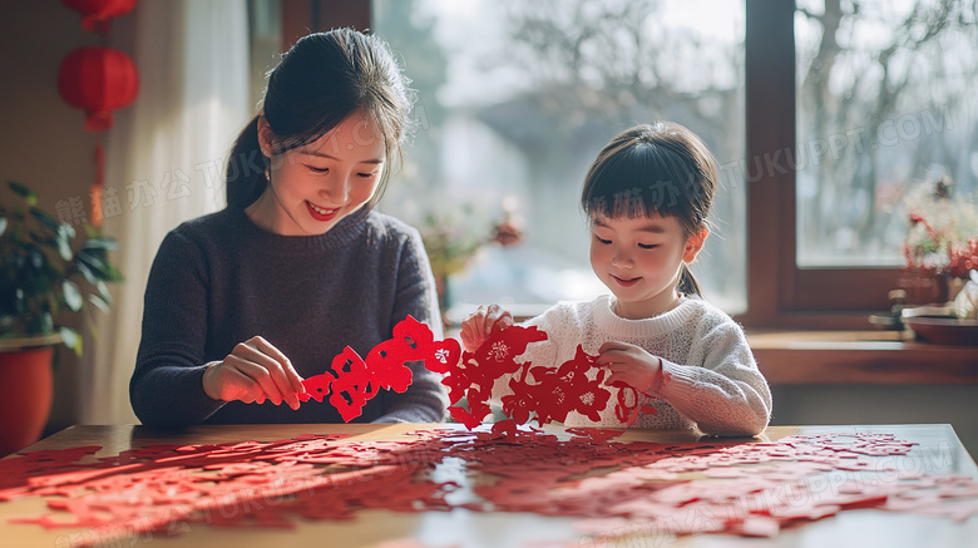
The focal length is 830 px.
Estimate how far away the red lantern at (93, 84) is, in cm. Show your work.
Edges: (98, 46), (98, 132)
Actual size ≈ 24.3 cm
Size in pixels = 132 - 46 = 86 px
Depth = focal length × actual size / size in pixels = 830 × 24.3 / 86 = 234.5 cm
